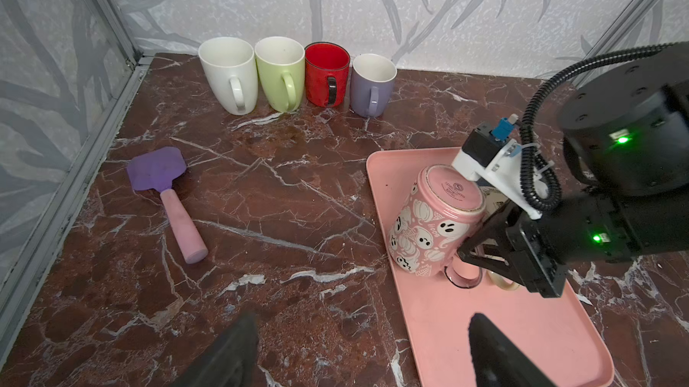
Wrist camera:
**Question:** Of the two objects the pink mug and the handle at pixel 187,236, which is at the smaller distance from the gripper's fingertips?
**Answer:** the pink mug

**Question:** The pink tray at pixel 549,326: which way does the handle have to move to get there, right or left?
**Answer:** right

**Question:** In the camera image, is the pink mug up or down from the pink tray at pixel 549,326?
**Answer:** up

